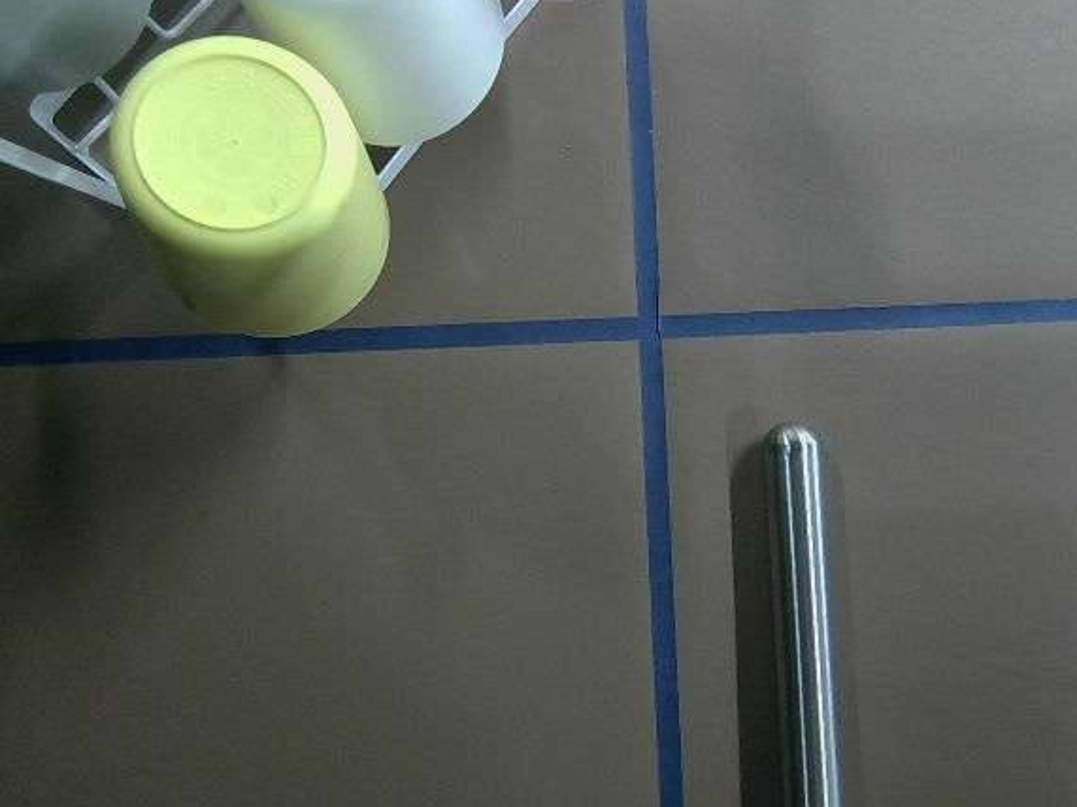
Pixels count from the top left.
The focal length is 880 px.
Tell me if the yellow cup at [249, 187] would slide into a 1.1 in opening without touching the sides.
No
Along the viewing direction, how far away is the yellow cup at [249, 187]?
Roughly 21.4 cm
